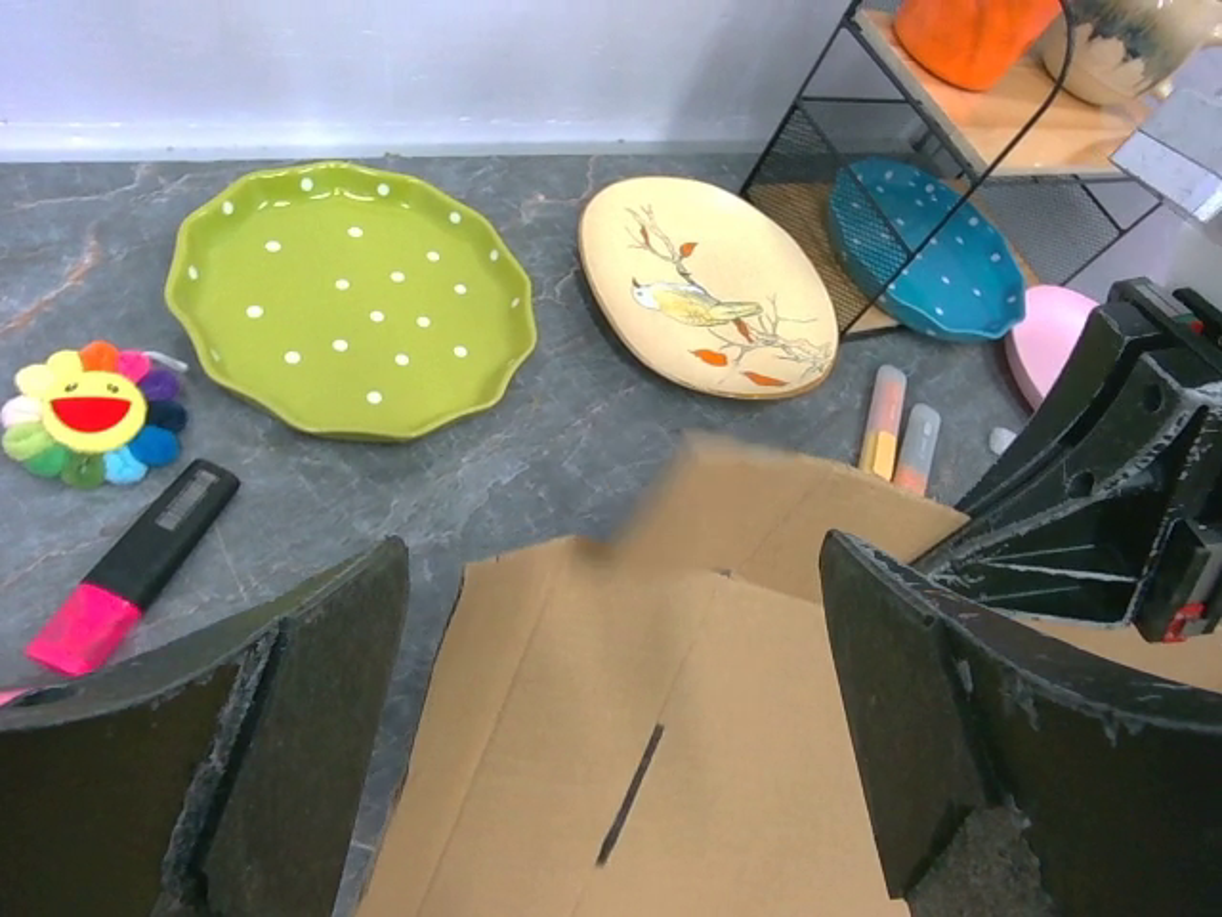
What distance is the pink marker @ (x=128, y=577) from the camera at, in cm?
31.1 cm.
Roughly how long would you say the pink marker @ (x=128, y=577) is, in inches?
4.0 in.
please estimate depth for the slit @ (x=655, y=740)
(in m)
0.261 m.
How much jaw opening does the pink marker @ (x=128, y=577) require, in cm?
2.7 cm.
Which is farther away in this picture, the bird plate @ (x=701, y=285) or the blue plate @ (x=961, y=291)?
The blue plate.
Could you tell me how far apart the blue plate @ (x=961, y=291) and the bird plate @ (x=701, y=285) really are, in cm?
25.1 cm.
